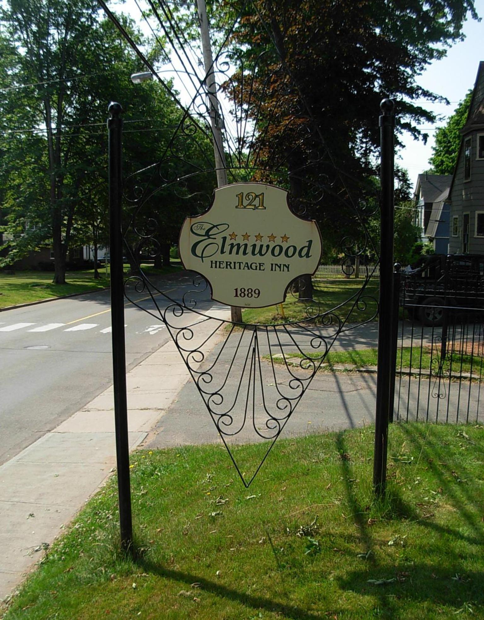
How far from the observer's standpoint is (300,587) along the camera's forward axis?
334 cm

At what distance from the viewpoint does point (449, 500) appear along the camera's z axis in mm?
4355

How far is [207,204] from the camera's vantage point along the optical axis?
171 inches

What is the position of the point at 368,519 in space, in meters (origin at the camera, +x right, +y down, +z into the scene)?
(0.94, 1.55, 4.08)

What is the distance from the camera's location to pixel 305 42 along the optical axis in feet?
57.3

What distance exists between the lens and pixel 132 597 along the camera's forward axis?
11.0 feet

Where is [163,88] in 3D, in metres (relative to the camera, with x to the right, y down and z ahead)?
(-5.34, -15.05, 37.47)

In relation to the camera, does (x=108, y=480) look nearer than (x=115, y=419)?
No

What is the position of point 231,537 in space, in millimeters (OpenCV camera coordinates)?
(-76, 1636, 3955)

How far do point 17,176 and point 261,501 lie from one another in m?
31.4

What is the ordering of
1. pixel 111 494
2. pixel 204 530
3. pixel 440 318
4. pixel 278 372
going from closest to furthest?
pixel 204 530, pixel 111 494, pixel 278 372, pixel 440 318

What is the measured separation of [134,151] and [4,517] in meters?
30.4

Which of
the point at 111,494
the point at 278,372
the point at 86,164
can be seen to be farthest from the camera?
the point at 86,164

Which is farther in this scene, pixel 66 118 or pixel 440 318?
pixel 66 118

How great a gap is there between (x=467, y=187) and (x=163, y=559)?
2615 cm

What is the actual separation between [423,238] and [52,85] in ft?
128

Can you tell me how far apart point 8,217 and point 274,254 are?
31680 mm

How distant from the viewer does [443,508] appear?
4.22 metres

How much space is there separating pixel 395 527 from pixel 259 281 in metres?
2.04

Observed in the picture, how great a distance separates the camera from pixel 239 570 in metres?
3.56

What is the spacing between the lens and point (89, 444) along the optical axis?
6.73 m

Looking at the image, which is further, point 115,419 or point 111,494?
point 111,494

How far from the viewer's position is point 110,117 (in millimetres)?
3807
